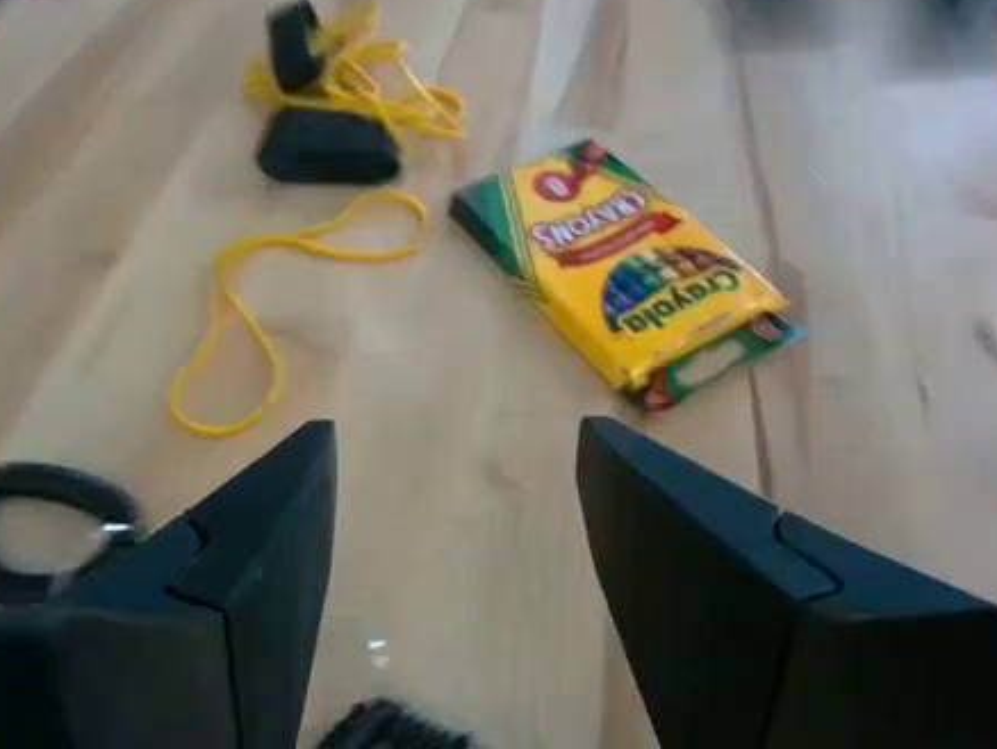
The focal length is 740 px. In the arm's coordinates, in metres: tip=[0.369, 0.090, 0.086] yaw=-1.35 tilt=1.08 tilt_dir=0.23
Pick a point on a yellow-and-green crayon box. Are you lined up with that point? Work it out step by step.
Yellow-and-green crayon box: pixel (663, 308)
Spot straight below the gripper: (450, 668)
Gap right in the image: about 0.074 m
Gap up in the image: about 0.109 m
Image right, in the arm's axes = (cos(yaw), sin(yaw)) = (cos(-1.35), sin(-1.35)) = (0.219, -0.976)
Image up, in the arm's axes = (-sin(yaw), cos(yaw)) = (0.976, 0.219)
Move = gap right * image right + gap up * image up = 0.074 * (0.219, -0.976) + 0.109 * (0.976, 0.219) = (0.123, -0.048) m
Target = tip + move = (0.369, 0.090) + (0.123, -0.048) = (0.492, 0.042) m
Length of the move = sqrt(0.123^2 + (-0.048)^2) = 0.132 m
Lined up (within 0.02 m)? 0.132 >= 0.02, so no
